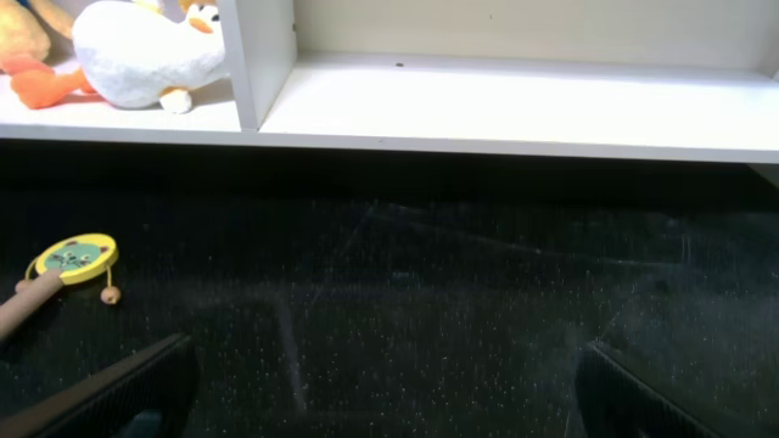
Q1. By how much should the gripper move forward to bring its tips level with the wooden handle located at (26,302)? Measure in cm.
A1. 12.3 centimeters

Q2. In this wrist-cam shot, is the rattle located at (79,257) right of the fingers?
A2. nope

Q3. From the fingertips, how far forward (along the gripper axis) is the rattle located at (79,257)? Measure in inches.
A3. 6.6 inches

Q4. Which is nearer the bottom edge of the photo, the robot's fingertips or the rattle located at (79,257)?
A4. the robot's fingertips

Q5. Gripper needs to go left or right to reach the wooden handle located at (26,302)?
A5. left

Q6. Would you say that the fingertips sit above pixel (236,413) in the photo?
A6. yep

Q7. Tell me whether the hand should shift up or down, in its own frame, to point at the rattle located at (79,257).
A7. down

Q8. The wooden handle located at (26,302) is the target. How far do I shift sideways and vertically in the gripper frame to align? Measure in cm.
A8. left by 23.6 centimeters and down by 9.3 centimeters

